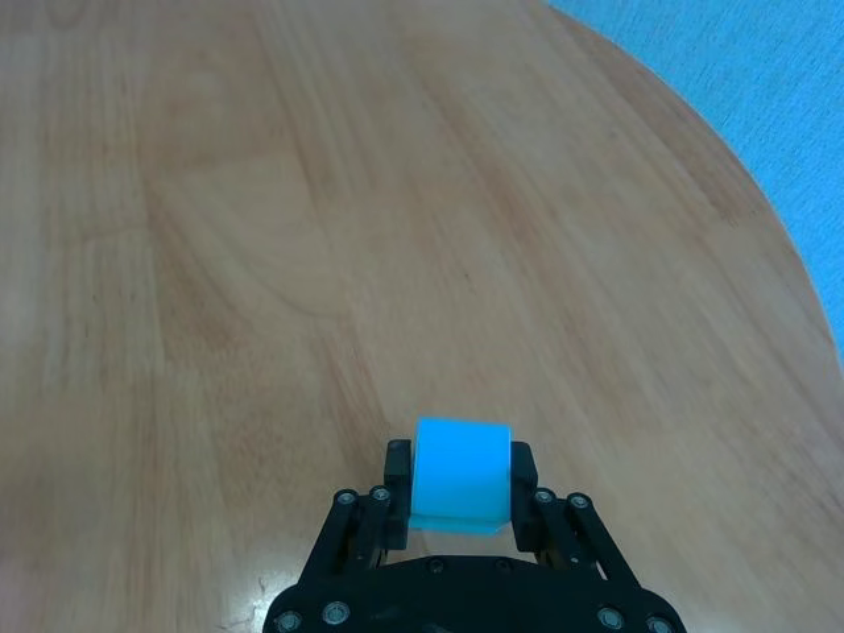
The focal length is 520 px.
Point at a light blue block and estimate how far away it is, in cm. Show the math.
Pixel: (462, 462)
Endpoints: (459, 532), (466, 420)
Apparent size = √((466 − 459)² + (532 − 420)²) = 112 px
Actual size ≈ 3.4 cm
Depth = focal length × actual size ÷ apparent size = 520 × 3.4 ÷ 112 = 15.8 cm
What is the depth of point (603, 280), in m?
0.241
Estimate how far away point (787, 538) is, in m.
0.188
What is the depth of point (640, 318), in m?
0.232
